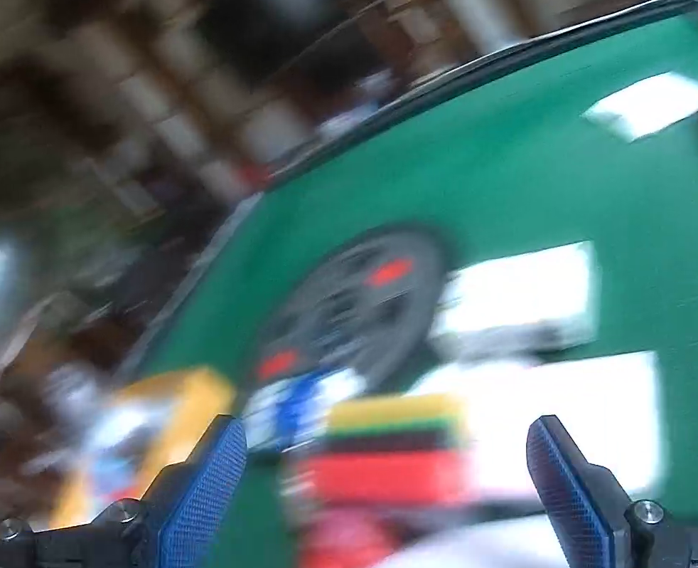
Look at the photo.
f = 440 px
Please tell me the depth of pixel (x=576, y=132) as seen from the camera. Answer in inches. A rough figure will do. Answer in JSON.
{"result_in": 12}
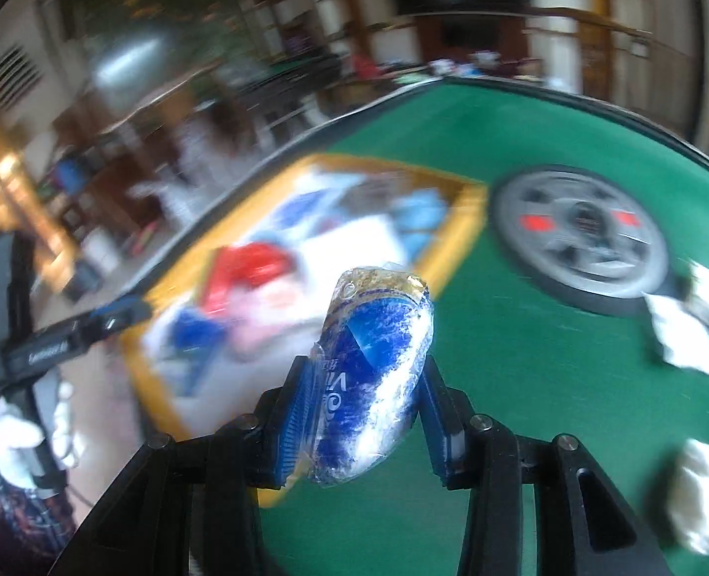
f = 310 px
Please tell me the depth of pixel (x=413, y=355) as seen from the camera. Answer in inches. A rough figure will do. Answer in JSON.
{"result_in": 4}
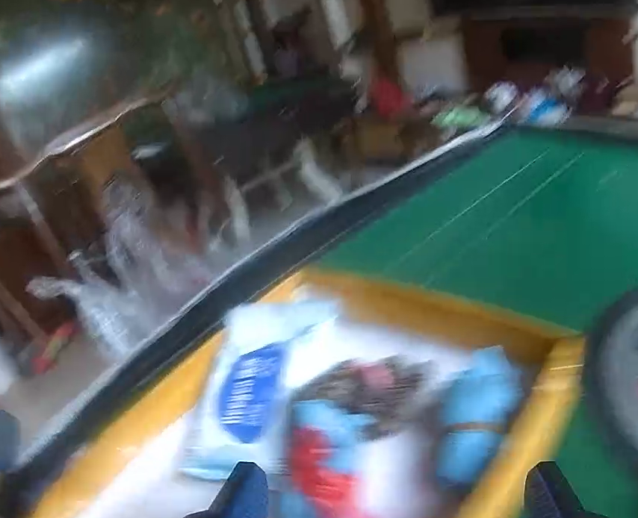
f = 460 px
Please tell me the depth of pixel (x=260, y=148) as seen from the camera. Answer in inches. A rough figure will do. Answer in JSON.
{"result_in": 72}
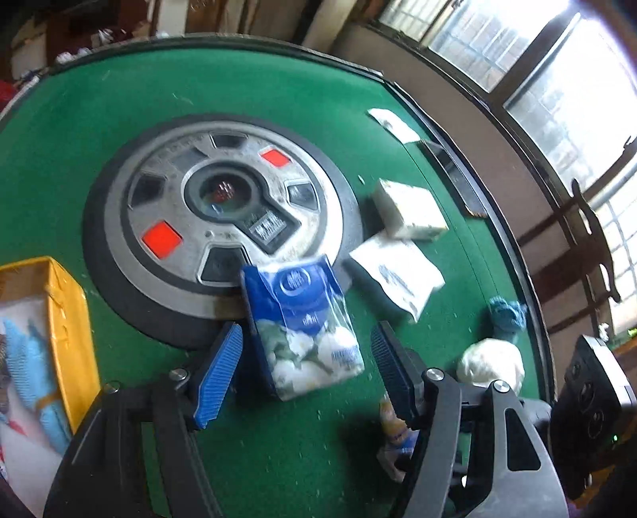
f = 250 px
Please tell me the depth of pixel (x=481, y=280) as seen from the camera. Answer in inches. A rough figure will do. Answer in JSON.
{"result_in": 10}
